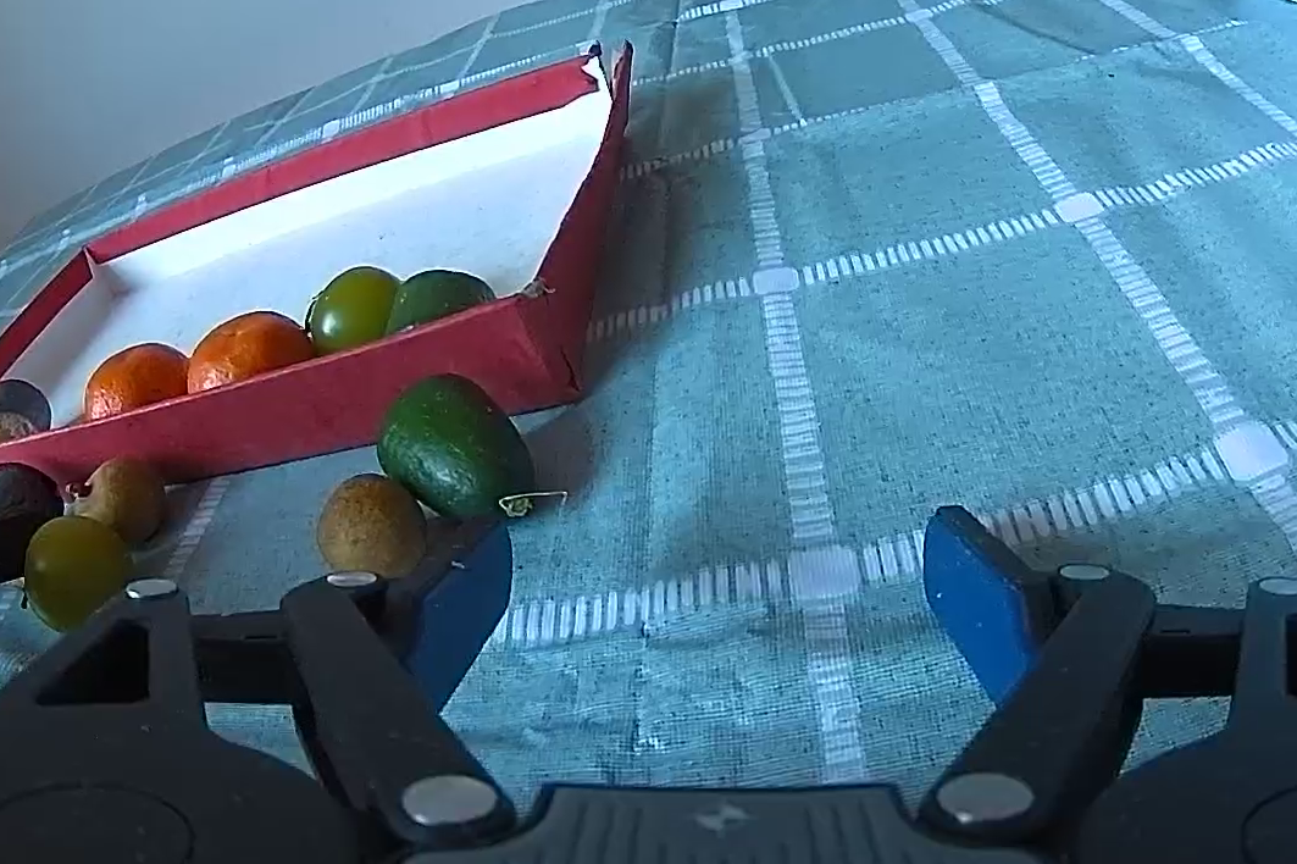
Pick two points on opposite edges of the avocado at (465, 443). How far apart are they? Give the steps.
Real size ≈ 2.9 cm
Edge pixels: (413, 496), (500, 410)
Apparent size = √((500 - 413)² + (496 - 410)²) = 122 px
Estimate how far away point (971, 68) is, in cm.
35.7
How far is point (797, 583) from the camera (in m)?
0.170
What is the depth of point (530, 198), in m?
0.354
